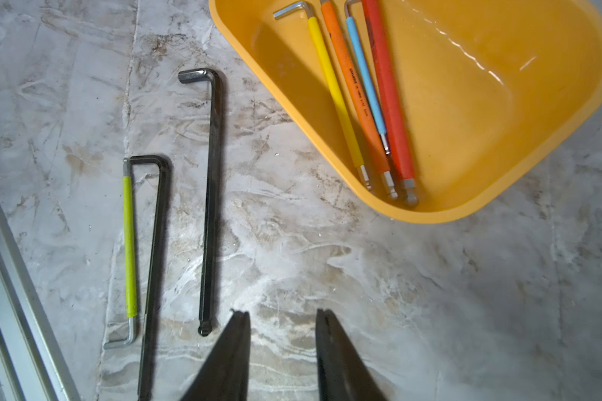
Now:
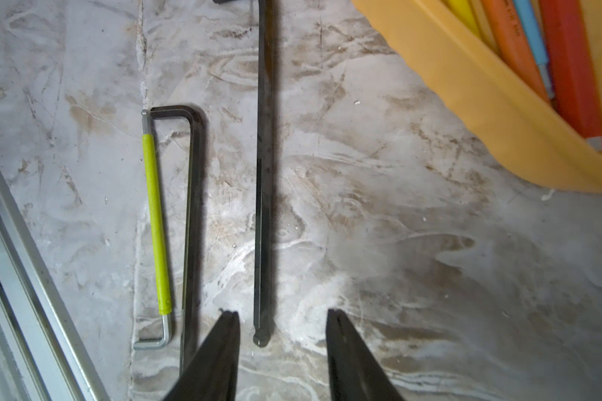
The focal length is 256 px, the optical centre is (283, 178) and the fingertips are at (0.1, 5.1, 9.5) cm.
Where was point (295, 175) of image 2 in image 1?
[234, 205]
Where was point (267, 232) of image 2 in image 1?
[212, 247]
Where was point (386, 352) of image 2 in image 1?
[294, 334]
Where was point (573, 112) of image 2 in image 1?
[397, 163]
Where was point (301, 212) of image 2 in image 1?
[238, 232]
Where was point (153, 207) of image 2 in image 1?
[128, 232]
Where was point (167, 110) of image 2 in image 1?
[143, 158]
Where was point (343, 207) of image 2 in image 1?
[267, 228]
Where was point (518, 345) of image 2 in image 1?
[379, 322]
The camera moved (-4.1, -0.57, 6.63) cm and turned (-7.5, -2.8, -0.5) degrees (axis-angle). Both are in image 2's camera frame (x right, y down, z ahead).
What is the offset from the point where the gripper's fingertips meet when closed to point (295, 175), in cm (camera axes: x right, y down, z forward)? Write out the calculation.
Same point in image 1: (234, 205)
Lens distortion: small
Without the rotation = (234, 205) rotated by (7.5, 2.8, 0.5) degrees = (247, 171)
Disparity in x = 247 - 295 = -48 px
Pixels from centre = 247 - 283 = -36 px
Depth = (focal length · move right - pixels from centre · move ahead) / disparity = (256 · (-4.1) - (-36) · 6.63) / (-48) = (-1049.6 - (-238.68)) / (-48) = -810.92 / (-48) = 16.9 cm
Right of the camera = (x - centre x) · depth / focal length = (295 - 283) · 16.9 / 256 = 0.8 cm
Down from the camera = (y - centre y) · depth / focal length = (175 - 178) · 16.9 / 256 = -0.2 cm
Offset = (right, down, depth) - fingertips = (0.8, -0.2, 16.9) - (0.1, 5.1, 9.5) = (0.7, -5.3, 7.4) cm
Between the fingers? no
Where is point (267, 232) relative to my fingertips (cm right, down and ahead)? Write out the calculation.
Same point in image 1: (212, 247)
Lens distortion: small
Without the rotation = (212, 247) rotated by (7.5, 2.8, 0.5) degrees = (227, 211)
Disparity in x = 227 - 267 = -40 px
Pixels from centre = 227 - 283 = -56 px
Depth = (focal length · move right - pixels from centre · move ahead) / disparity = (256 · (-4.1) - (-56) · 6.63) / (-40) = (-1049.6 - (-371.28)) / (-40) = -678.32 / (-40) = 17.0 cm
Right of the camera ≈ -1.1 cm
Down from the camera ≈ 3.4 cm
Offset = (right, down, depth) - fingertips = (-1.1, 3.4, 17.0) - (0.1, 5.1, 9.5) = (-1.2, -1.7, 7.5) cm
Between the fingers? no
